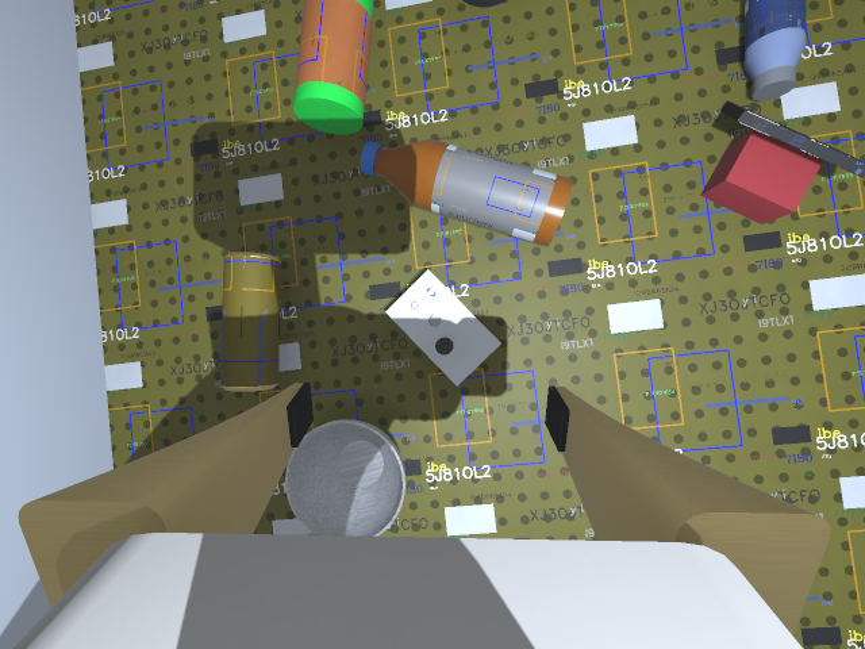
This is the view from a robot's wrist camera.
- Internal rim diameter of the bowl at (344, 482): 106 millimetres
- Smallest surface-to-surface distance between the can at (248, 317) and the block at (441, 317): 112 millimetres
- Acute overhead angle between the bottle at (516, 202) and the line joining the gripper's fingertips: 18 deg
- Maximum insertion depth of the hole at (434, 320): 7 millimetres
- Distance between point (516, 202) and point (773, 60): 262 millimetres
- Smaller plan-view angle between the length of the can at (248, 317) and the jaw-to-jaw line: 90 deg
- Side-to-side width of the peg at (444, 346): 16 millimetres
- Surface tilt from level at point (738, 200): 90 deg
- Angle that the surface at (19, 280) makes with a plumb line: 0 deg
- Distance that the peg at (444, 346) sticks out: 15 millimetres
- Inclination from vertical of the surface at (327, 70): 75 deg
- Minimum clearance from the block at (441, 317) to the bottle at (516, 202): 55 millimetres
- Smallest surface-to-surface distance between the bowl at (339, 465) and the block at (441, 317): 77 millimetres
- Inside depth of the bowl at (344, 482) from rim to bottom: 53 millimetres
